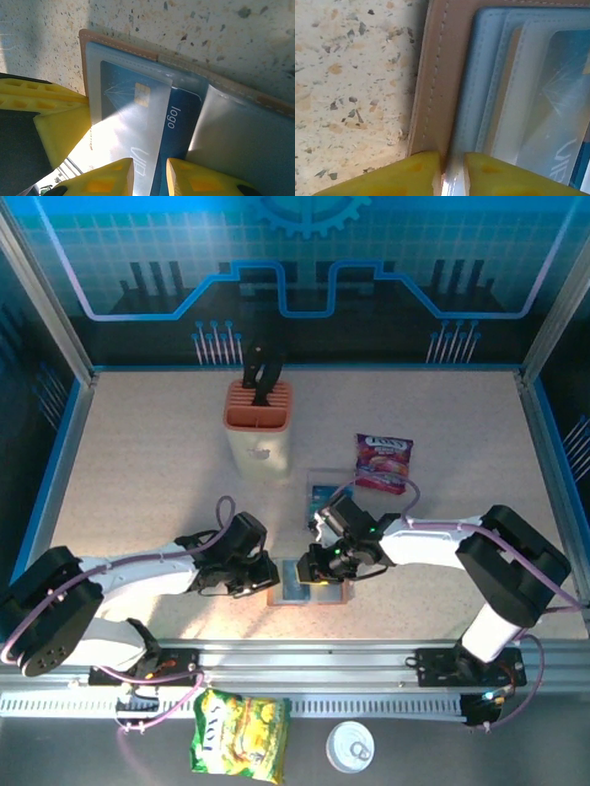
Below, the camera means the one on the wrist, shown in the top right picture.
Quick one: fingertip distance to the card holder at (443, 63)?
About 0.03 m.
